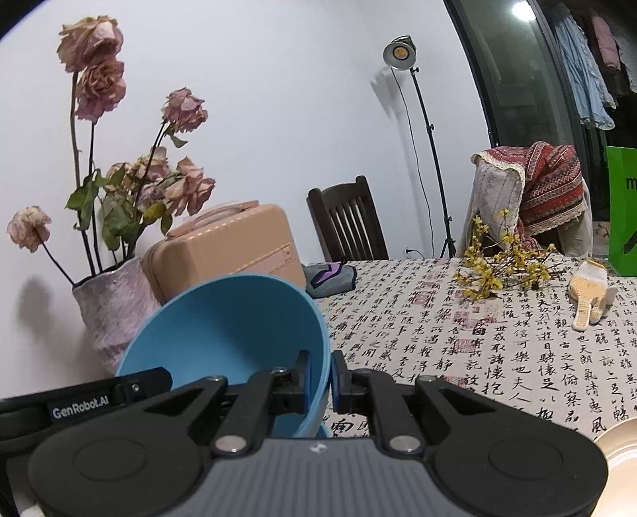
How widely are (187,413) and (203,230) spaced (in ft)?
1.60

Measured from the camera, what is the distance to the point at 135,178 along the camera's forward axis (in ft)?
1.22

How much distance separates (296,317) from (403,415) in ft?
0.38

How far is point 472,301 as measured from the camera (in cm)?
50.8

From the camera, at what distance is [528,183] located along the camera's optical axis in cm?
82.5

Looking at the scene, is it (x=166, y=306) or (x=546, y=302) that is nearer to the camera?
(x=166, y=306)

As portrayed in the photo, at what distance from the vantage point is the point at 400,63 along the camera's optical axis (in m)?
1.29

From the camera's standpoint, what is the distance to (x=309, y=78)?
1017mm

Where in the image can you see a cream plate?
(621, 449)

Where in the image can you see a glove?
(589, 294)

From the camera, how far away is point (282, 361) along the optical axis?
0.655ft

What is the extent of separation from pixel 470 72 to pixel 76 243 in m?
2.18

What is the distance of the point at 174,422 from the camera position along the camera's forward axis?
61 millimetres

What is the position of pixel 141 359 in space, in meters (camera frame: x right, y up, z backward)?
(-0.125, -0.051, -0.176)

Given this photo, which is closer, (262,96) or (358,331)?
(358,331)

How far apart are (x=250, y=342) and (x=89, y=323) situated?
31.7 centimetres

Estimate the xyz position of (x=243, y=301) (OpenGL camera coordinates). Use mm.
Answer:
(-53, -10, -202)

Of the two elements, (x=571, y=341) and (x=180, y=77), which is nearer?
(x=571, y=341)

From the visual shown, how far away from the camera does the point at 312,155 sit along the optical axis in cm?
103.5
